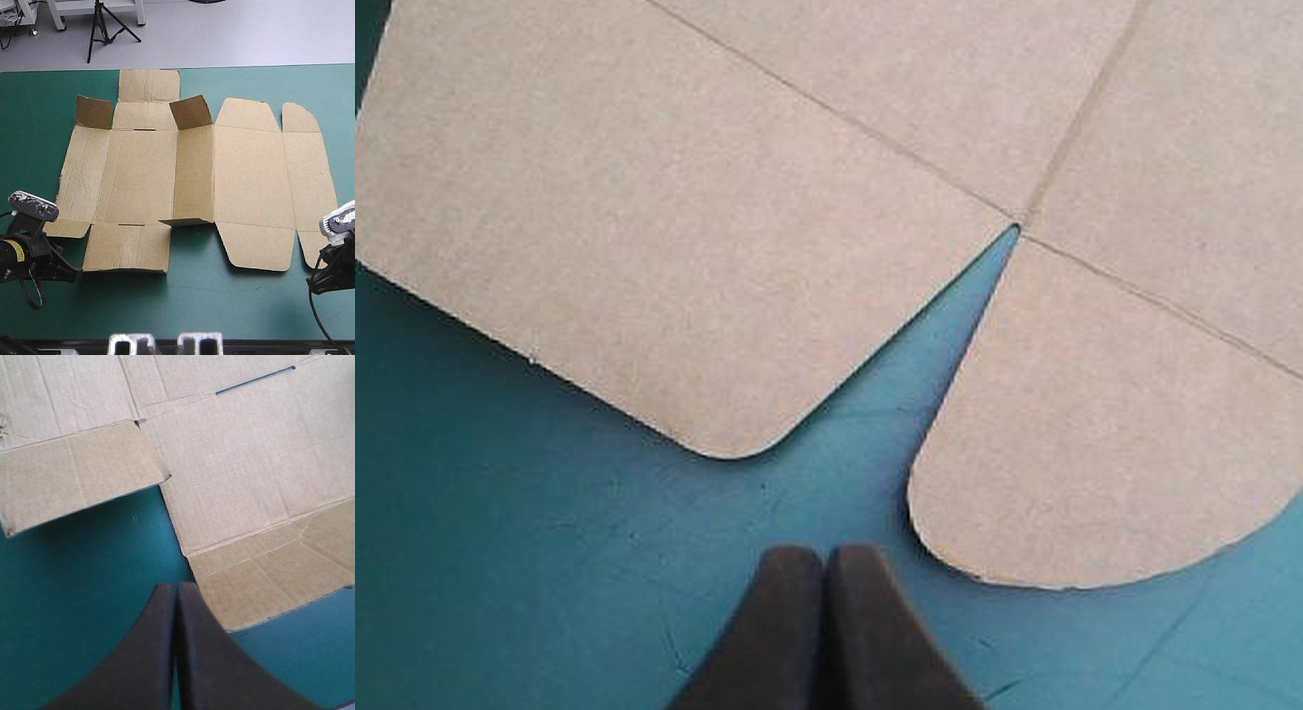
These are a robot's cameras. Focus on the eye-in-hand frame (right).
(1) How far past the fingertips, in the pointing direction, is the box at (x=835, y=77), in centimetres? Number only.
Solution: 17.4
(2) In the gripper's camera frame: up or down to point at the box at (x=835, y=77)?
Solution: up
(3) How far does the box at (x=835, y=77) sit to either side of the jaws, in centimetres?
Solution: right by 0.4
